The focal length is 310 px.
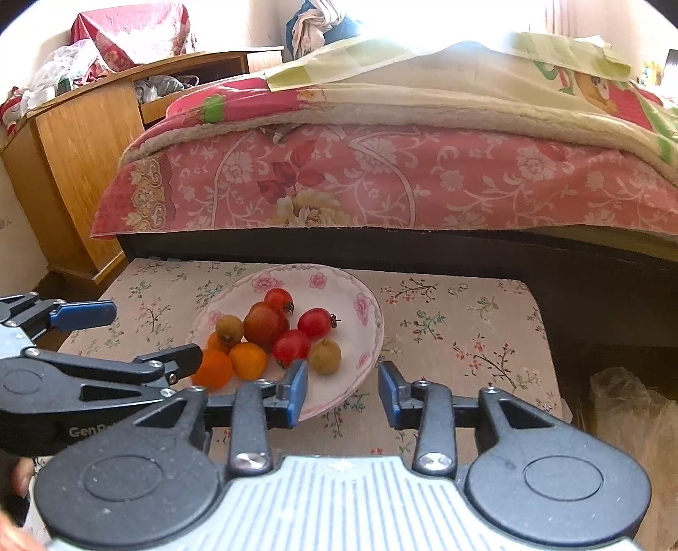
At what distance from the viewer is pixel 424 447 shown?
6.3 cm

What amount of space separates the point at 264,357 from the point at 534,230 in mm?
298

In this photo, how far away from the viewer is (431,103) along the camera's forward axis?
255 mm

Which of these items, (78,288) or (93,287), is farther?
(78,288)

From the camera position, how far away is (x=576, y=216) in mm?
259

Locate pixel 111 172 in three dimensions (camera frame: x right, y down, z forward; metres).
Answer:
(-0.648, -0.346, 0.673)

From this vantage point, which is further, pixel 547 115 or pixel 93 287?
pixel 93 287

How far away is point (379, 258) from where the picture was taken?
1.154ft

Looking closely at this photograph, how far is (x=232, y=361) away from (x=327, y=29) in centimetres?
268.7

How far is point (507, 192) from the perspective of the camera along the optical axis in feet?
0.878

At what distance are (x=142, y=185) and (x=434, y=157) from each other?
0.409 meters

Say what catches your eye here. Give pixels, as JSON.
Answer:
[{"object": "plastic bag", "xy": [627, 407]}]

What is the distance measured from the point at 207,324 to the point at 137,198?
0.273m

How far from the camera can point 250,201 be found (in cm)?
35.8

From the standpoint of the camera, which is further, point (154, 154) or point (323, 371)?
point (154, 154)

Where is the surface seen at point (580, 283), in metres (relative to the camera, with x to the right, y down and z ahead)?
(0.285, -0.013, 0.298)

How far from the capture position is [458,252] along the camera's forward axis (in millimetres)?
322

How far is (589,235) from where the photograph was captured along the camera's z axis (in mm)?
267
